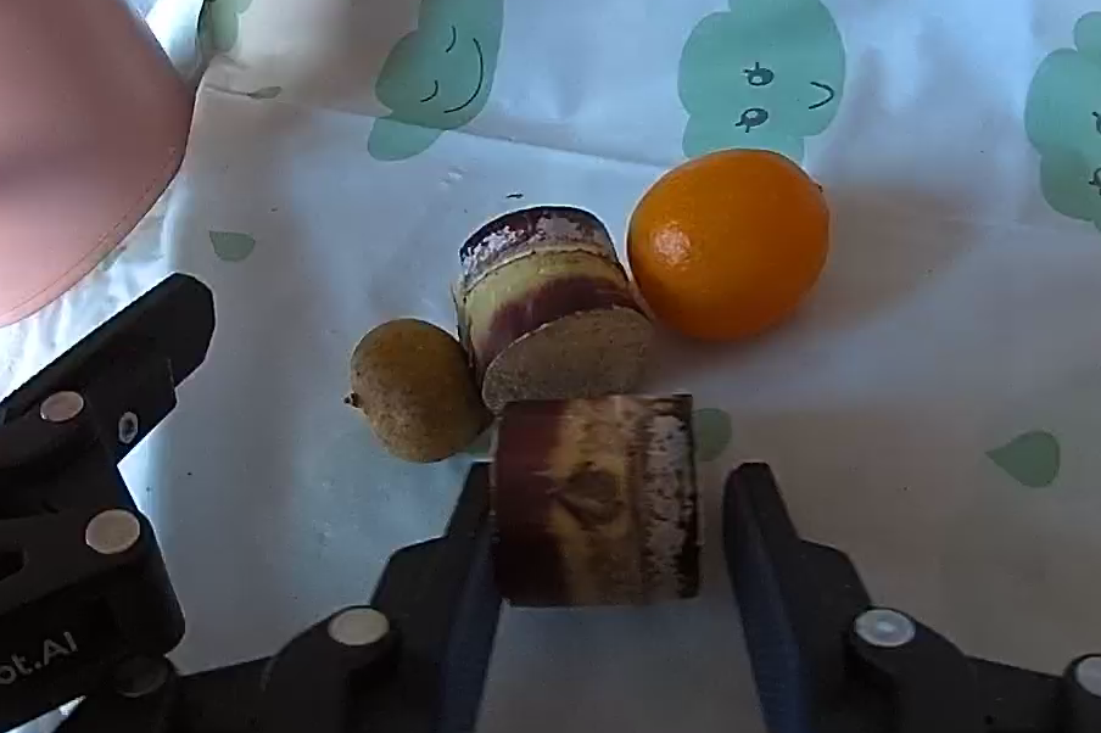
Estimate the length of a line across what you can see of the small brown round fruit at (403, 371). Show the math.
Real span: about 2.7 cm
Endpoints: (380, 325), (446, 456)
Span in pixels = sqrt((446 - 380)^2 + (456 - 325)^2) = 147 px
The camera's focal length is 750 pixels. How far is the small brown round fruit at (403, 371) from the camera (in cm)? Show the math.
Distance = focal length * real span / span in pixels = 750 * 2.7 / 147 = 13.8 cm
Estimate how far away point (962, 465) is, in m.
0.122
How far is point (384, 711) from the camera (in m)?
0.066
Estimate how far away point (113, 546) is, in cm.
6.7
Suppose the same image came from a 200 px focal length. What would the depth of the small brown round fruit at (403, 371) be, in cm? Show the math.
Distance = focal length * real span / span in pixels = 200 * 2.7 / 147 = 3.7 cm
